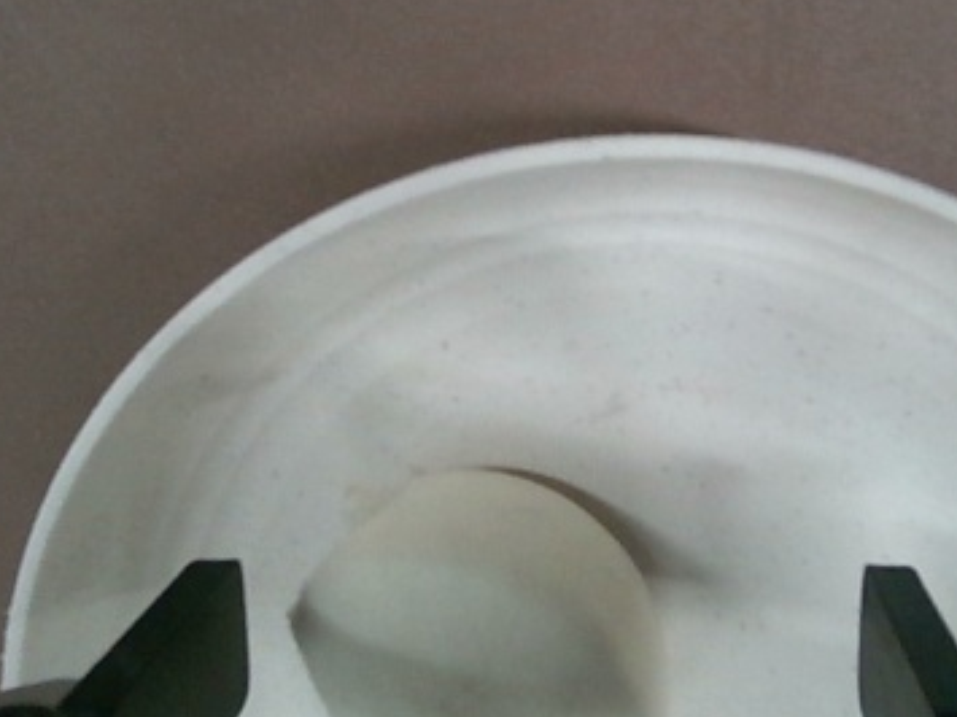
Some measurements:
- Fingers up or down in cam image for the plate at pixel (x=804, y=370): Up
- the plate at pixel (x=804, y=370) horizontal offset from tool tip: 0.040 m to the right
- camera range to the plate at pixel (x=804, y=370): 0.165 m
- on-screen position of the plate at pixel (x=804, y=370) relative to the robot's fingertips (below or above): Above
